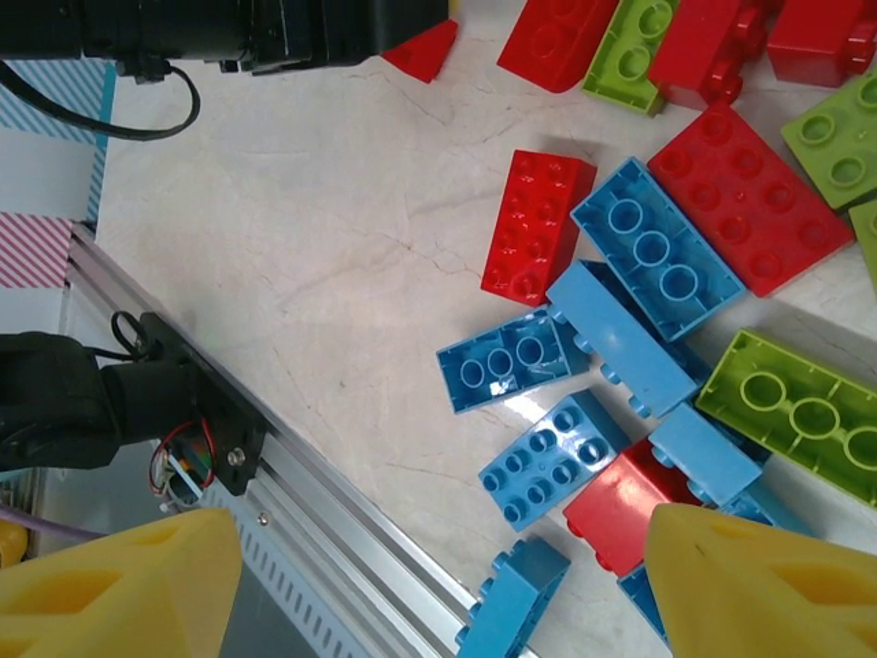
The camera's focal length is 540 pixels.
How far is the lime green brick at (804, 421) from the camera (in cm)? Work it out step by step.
Actual size ≈ 3.0 cm
Edges: (786, 455), (832, 371)
Size in pixels = √((832 − 786)² + (455 − 371)²) = 96 px
Distance from the camera = focal length × actual size ÷ size in pixels = 540 × 3.0 ÷ 96 = 16.9 cm
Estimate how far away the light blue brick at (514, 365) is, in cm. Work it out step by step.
Actual size ≈ 3.0 cm
Edges: (501, 326), (523, 391)
Size in pixels = √((523 − 501)² + (391 − 326)²) = 69 px
Distance from the camera = focal length × actual size ÷ size in pixels = 540 × 3.0 ÷ 69 = 23.5 cm
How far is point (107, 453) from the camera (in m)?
0.37
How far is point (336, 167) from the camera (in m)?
0.33
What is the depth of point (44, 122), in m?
0.55
